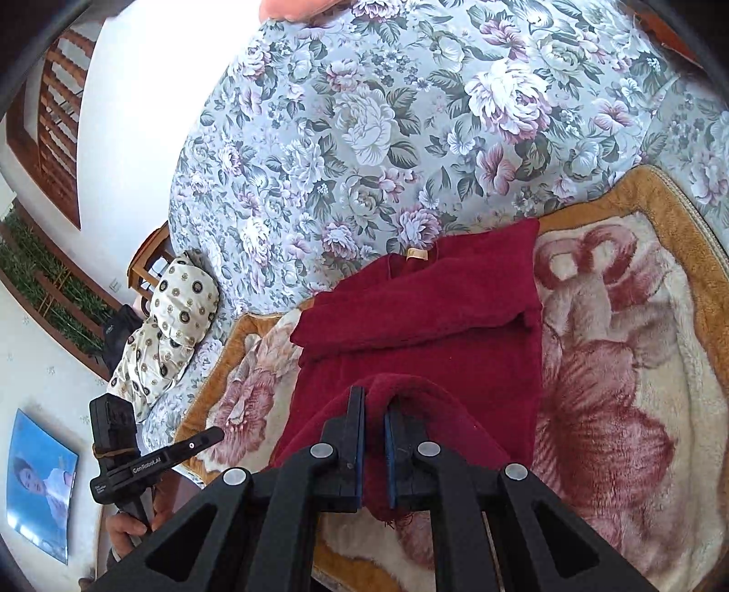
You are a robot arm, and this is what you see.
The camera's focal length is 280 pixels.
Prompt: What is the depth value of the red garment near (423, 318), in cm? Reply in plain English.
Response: The distance between the lens and the red garment near (423, 318) is 32.3 cm.

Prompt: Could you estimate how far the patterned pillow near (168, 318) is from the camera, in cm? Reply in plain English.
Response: In camera coordinates, the patterned pillow near (168, 318) has a depth of 65.3 cm.

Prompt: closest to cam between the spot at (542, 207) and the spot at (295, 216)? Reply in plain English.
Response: In the depth comparison of the spot at (542, 207) and the spot at (295, 216), the closer one is the spot at (542, 207).

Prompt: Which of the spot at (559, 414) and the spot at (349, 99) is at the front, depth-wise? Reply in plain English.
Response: Measured from the camera, the closer of the spot at (559, 414) and the spot at (349, 99) is the spot at (559, 414).

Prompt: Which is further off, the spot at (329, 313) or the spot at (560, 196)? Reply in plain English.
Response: Of the spot at (329, 313) and the spot at (560, 196), the one sitting further away is the spot at (329, 313).

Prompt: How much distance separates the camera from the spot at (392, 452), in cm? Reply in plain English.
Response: The spot at (392, 452) lies at roughly 8.1 cm from the camera.

